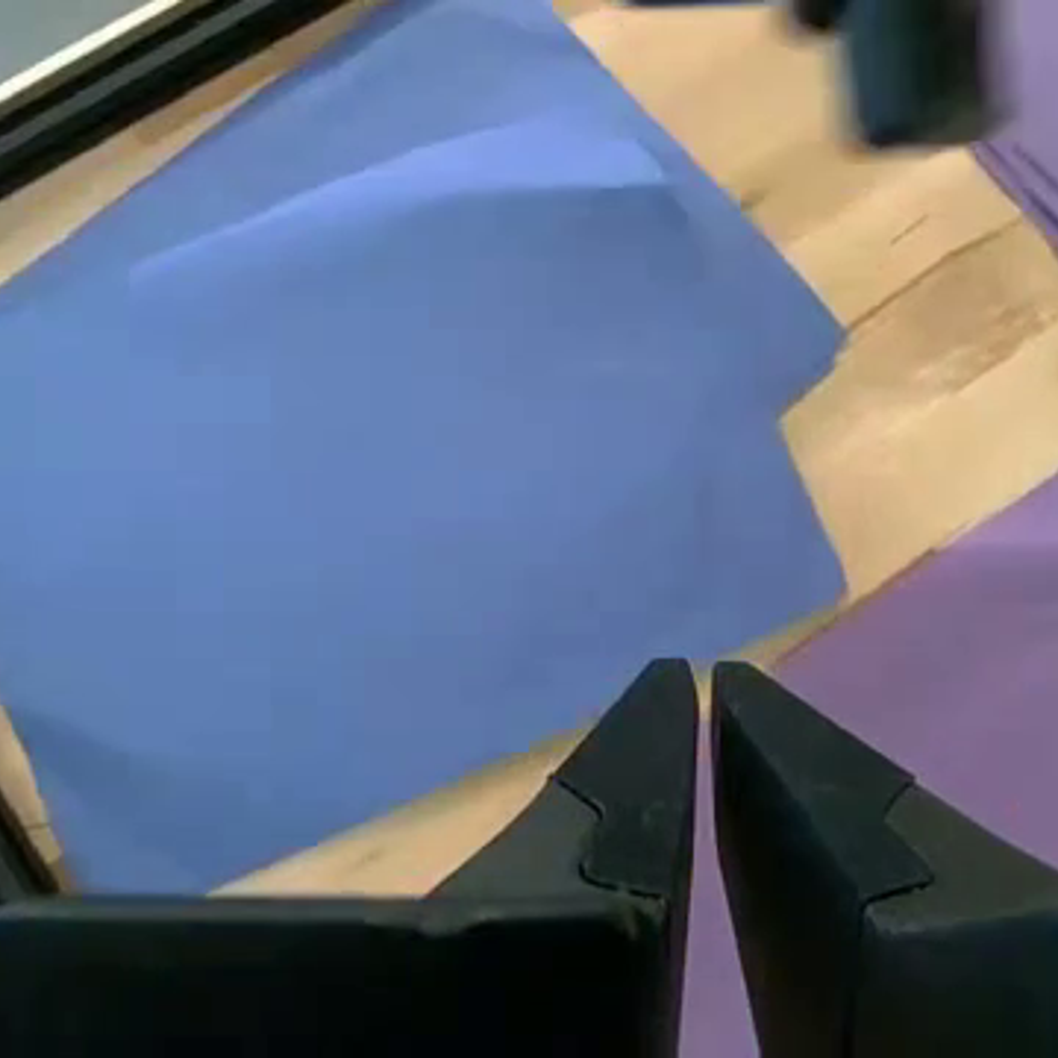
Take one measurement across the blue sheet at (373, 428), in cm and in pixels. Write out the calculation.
True span: about 27.1 cm
Endpoints: (229, 123), (524, 747)
Apparent span = sqrt((524 - 229)^2 + (747 - 123)^2) = 690 px
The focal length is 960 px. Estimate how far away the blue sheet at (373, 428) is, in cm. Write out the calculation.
Distance = focal length * true span / apparent span = 960 * 27.1 / 690 = 37.7 cm
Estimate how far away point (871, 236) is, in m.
0.383
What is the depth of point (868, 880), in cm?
6.0
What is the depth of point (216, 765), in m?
0.351
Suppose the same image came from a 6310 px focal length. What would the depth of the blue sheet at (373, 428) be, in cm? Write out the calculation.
Distance = focal length * true span / apparent span = 6310 * 27.1 / 690 = 247.8 cm
